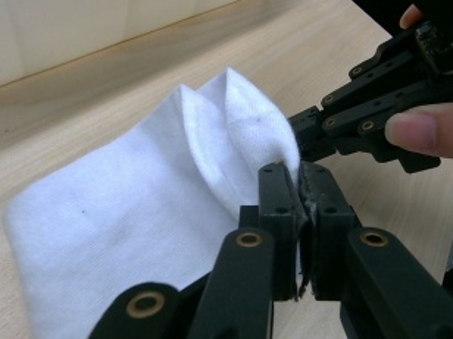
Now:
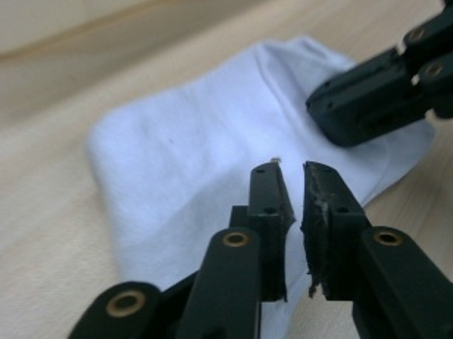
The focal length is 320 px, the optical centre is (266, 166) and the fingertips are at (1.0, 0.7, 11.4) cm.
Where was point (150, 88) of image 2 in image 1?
[87, 140]
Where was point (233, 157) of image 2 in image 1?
[156, 215]
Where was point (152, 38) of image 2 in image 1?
[91, 89]
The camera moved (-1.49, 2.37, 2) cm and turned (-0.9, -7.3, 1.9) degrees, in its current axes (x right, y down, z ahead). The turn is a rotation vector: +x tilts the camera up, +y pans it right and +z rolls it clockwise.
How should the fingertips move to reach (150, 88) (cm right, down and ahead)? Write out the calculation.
In image 1: (87, 140)
Lens distortion: small
Corrected for the turn = (87, 140) rotated by (0.9, 7.3, -1.9) degrees = (136, 142)
Shift in y = 142 − 88 = 54 px
Pixels from centre = 142 − 166 = -24 px
Depth = (focal length × move down − pixels from centre × move ahead) ÷ shift = (320 × 2.37 − (-24) × 2) ÷ 54 = (758.4 − (-48)) ÷ 54 = 806.4 ÷ 54 = 14.9 cm
Right of the camera = (x − centre x) × depth ÷ focal length = (150 − 266) × 14.9 ÷ 320 = -5.4 cm
Down from the camera = (y − centre y) × depth ÷ focal length = (88 − 166) × 14.9 ÷ 320 = -3.6 cm
Offset = (right, down, depth) − fingertips = (-5.4, -3.6, 14.9) − (1.0, 0.7, 11.4) = (-6.4, -4.3, 3.5) cm
If I closed now, would that point be between the fingertips? no
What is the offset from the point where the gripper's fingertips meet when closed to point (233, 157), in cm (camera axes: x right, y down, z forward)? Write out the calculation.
In image 1: (156, 215)
Lens distortion: small
Corrected for the turn = (156, 215) rotated by (0.9, 7.3, -1.9) degrees = (202, 211)
Shift in y = 211 − 157 = 54 px
Pixels from centre = 211 − 166 = 45 px
Depth = (focal length × move down − pixels from centre × move ahead) ÷ shift = (320 × 2.37 − 45 × 2) ÷ 54 = (758.4 − 90) ÷ 54 = 668.4 ÷ 54 = 12.4 cm
Right of the camera = (x − centre x) × depth ÷ focal length = (233 − 266) × 12.4 ÷ 320 = -1.3 cm
Down from the camera = (y − centre y) × depth ÷ focal length = (157 − 166) × 12.4 ÷ 320 = -0.3 cm
Offset = (right, down, depth) − fingertips = (-1.3, -0.3, 12.4) − (1.0, 0.7, 11.4) = (-2.3, -1.0, 1.0) cm
If I closed now, would that point be between the fingertips? maybe
